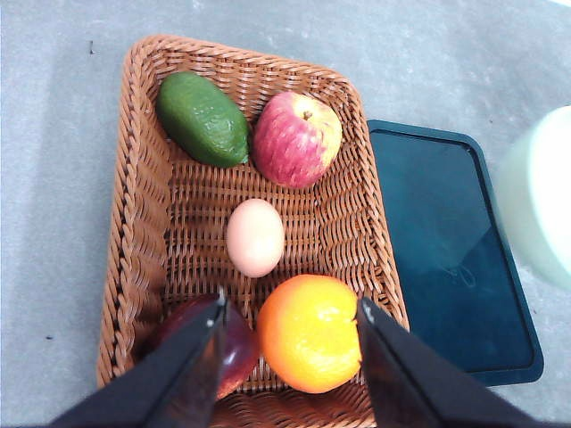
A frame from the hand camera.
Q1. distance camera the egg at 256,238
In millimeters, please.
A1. 291 mm.

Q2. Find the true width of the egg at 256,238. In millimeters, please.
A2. 43 mm.

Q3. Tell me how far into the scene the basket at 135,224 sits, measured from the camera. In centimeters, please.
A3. 25.5 cm.

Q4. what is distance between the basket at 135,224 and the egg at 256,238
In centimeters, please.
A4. 8.1 cm.

